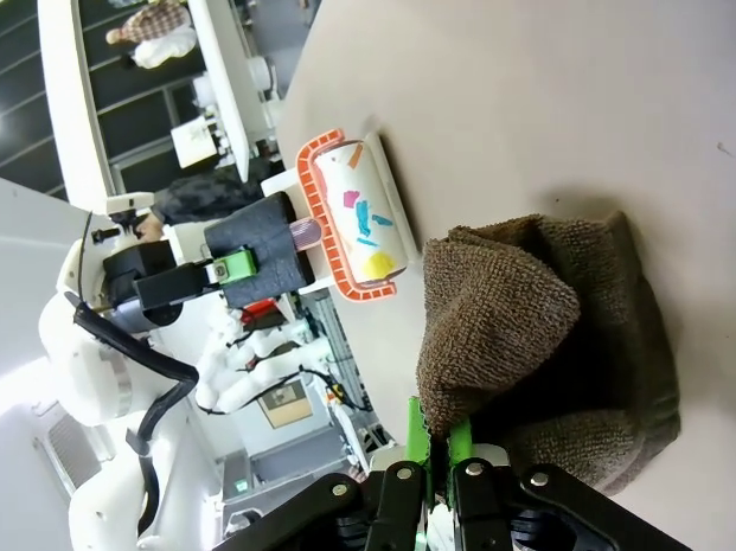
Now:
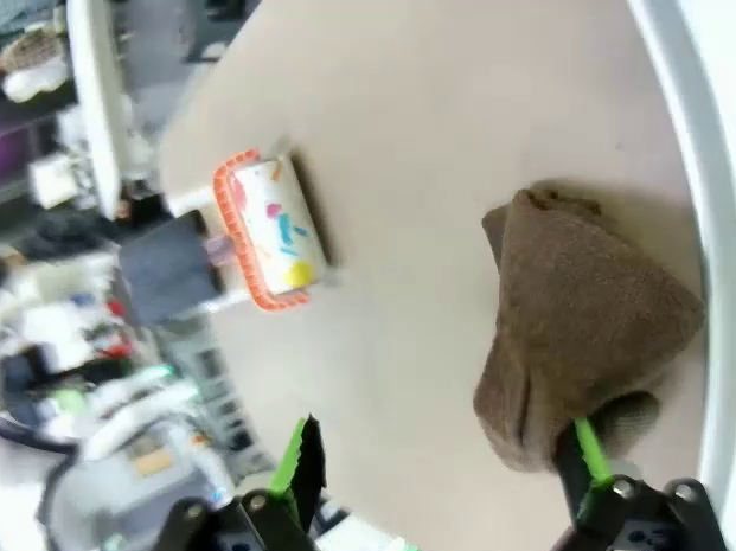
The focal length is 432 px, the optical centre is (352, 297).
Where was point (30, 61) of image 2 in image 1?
[156, 29]
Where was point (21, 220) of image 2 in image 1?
[158, 179]
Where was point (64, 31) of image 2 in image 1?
[185, 1]
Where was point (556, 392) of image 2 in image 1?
hidden
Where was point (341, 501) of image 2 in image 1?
hidden
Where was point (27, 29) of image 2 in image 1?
[150, 0]
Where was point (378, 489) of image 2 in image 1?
hidden
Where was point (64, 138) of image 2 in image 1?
[199, 99]
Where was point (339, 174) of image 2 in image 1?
[422, 159]
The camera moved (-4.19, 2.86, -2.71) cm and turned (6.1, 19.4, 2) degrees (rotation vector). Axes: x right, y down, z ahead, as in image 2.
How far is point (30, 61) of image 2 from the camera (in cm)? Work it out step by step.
Match in image 1: (156, 29)
Lens distortion: too large to triangulate
Estimated depth ≈ 297.3 cm
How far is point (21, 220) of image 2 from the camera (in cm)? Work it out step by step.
Match in image 1: (158, 179)
Lens distortion: too large to triangulate
Estimated depth ≈ 451.2 cm
